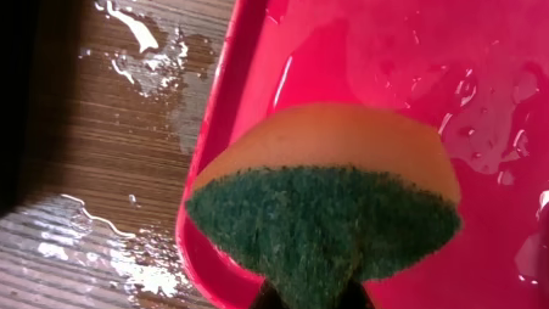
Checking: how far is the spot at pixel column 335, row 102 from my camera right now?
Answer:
206 mm
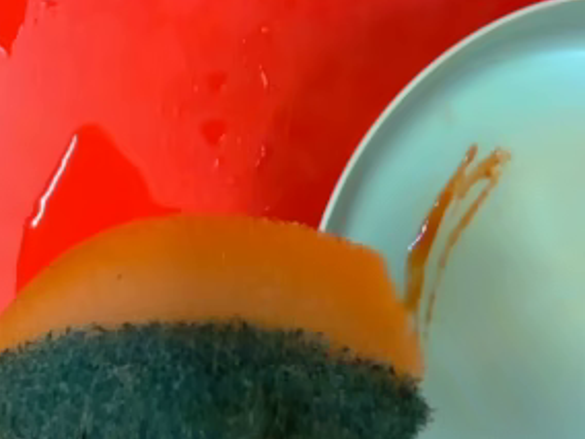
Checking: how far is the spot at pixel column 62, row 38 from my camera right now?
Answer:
182 mm
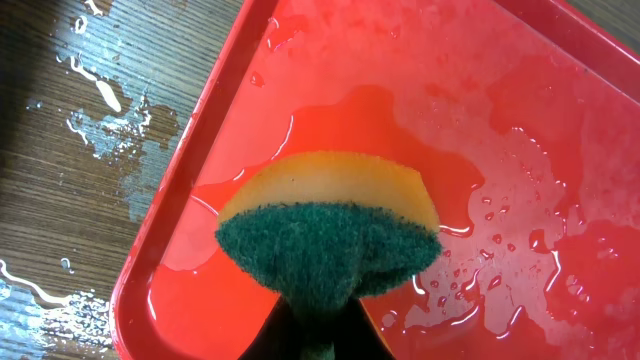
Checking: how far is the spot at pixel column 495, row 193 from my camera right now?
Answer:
217 mm
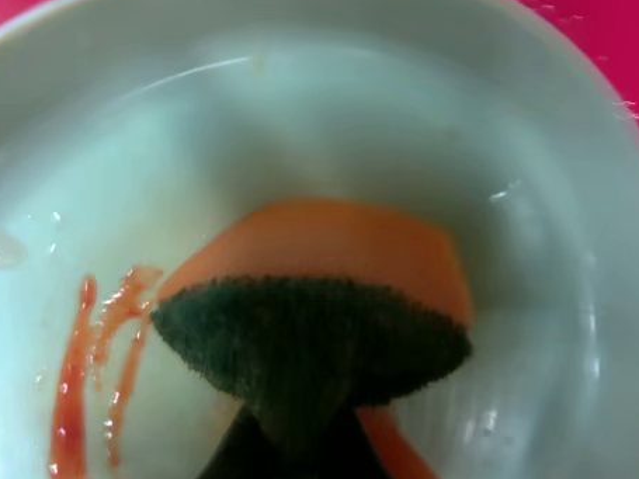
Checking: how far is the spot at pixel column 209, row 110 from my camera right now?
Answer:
92 mm
